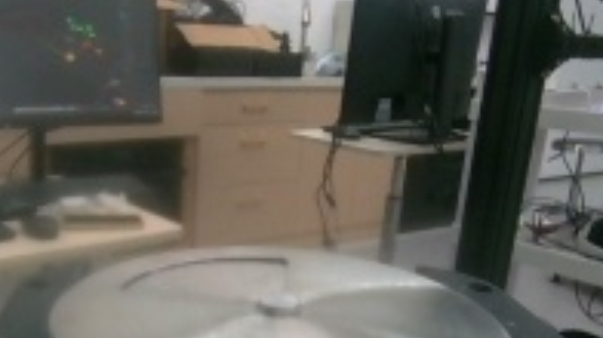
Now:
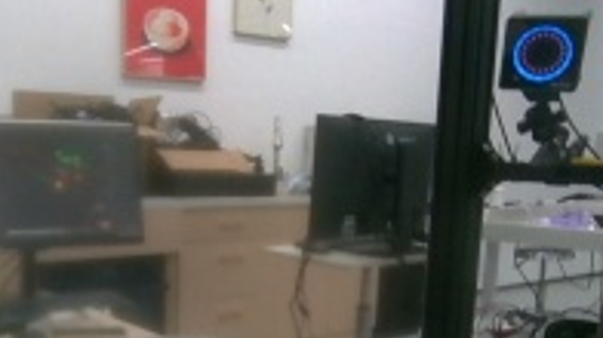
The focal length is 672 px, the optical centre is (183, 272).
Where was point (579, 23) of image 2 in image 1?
out of view
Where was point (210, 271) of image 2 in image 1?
[230, 158]
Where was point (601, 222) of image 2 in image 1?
out of view
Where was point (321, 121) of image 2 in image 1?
out of view
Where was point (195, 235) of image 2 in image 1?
[215, 118]
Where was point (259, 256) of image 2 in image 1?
[284, 141]
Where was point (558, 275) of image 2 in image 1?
out of view
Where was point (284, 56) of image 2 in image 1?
out of view
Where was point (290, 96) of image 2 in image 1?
out of view
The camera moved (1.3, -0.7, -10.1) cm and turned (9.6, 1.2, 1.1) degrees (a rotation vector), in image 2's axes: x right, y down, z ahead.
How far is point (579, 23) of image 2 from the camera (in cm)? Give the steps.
Same point in image 1: out of view, so can't triangulate
Estimated depth: about 110.1 cm
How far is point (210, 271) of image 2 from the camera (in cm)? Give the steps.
Same point in image 1: (230, 158)
Lens distortion: small
With the camera's turn undone = (230, 158) rotated by (-9.6, -1.2, -1.1) degrees = (214, 271)
Parallax in x = 214 - 210 = 4 px, too small to triangulate
Estimated depth: about 301.5 cm
